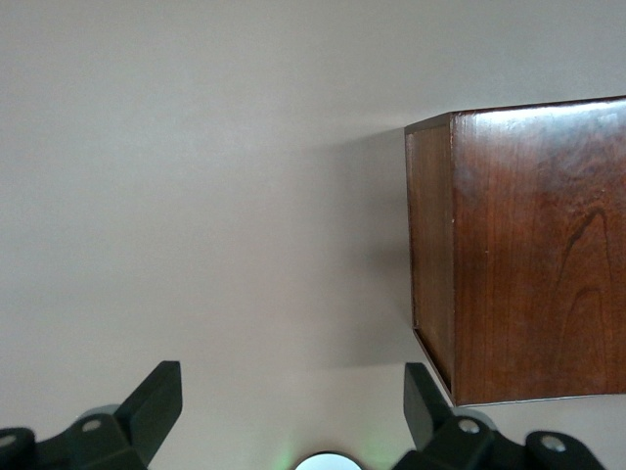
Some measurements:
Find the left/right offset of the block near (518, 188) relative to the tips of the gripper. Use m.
Looks like 0.226 meters to the right.
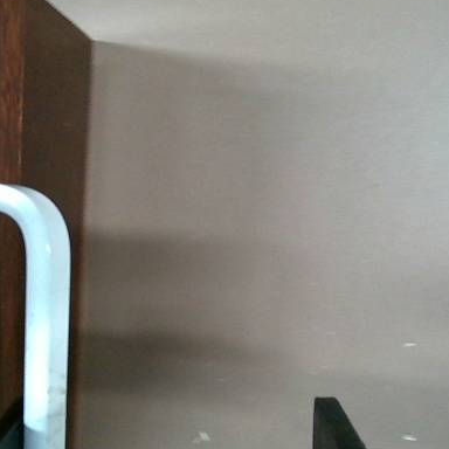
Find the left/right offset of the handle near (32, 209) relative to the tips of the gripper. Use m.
Looks like 0.037 meters to the left.
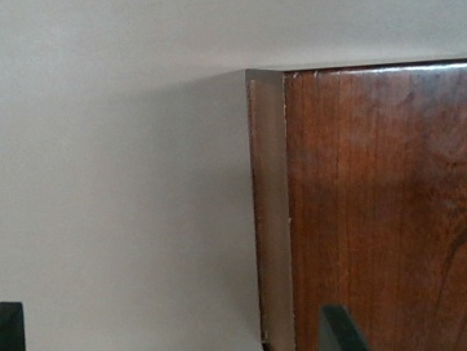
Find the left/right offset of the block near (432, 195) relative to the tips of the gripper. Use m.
Looks like 0.189 meters to the right.
